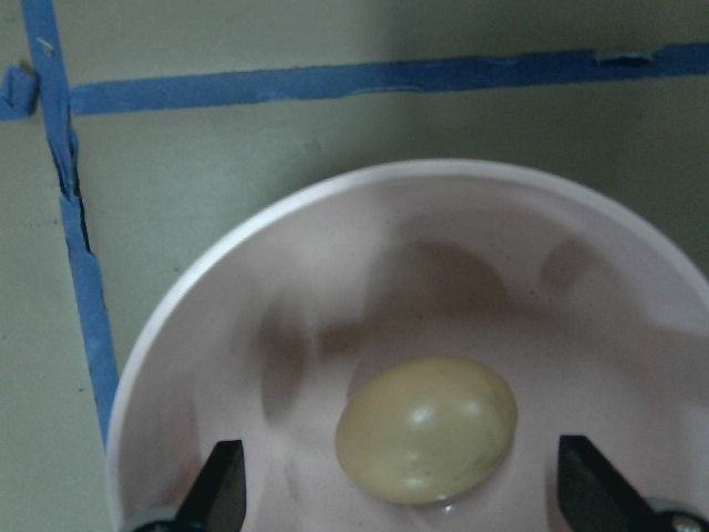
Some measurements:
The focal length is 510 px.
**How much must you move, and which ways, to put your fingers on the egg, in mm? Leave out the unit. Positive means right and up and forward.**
8, 11, -9

